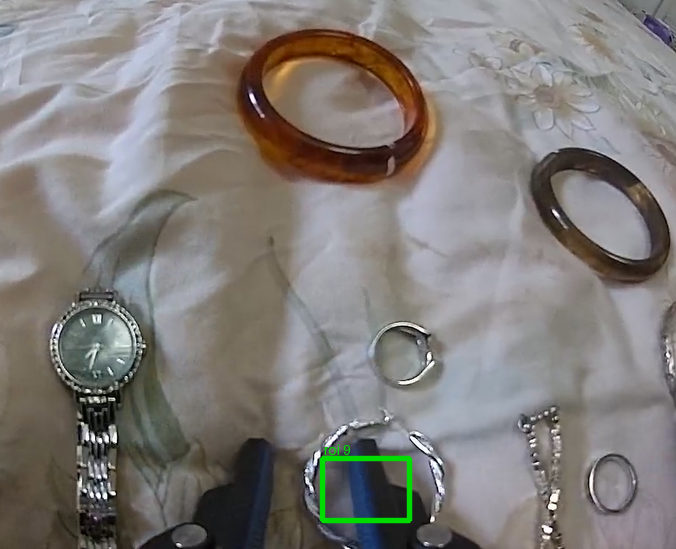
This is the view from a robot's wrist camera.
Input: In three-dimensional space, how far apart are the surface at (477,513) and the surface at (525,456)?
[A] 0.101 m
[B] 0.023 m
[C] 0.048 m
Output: [B]
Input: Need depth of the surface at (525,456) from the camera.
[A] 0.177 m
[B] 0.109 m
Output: [B]
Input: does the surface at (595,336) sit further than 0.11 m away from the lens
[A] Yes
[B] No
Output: [A]
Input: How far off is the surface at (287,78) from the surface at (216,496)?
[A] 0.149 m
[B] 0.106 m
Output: [A]
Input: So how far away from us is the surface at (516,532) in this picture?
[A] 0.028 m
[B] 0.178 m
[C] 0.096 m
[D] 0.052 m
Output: [C]
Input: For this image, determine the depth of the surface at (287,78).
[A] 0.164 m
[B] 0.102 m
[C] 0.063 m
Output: [A]
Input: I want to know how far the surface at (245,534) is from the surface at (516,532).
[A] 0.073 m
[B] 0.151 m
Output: [A]
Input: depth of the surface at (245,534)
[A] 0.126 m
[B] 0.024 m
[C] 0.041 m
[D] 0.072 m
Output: [D]
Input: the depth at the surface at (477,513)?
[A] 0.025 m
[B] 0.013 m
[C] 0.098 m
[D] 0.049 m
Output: [C]
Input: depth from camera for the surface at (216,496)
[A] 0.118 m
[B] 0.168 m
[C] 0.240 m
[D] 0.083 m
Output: [D]
